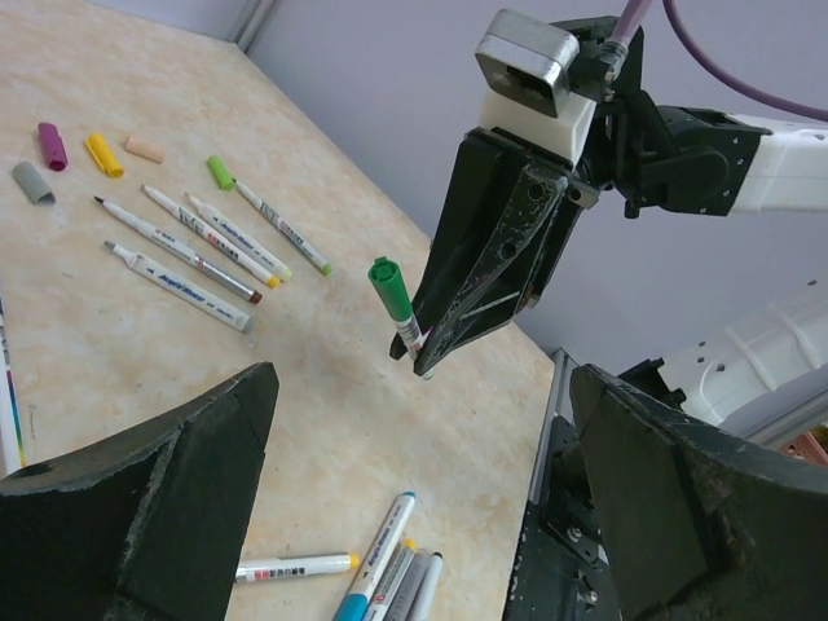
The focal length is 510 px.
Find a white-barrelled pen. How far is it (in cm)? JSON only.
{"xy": [185, 290], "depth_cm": 35.3}
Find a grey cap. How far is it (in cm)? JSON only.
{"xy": [23, 174], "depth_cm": 32.7}
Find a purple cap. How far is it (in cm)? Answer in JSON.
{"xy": [49, 139], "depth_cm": 35.9}
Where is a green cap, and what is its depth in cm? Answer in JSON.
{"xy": [386, 277], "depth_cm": 19.7}
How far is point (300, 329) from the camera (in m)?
0.42
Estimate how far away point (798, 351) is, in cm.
41.9
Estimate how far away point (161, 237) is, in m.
0.37
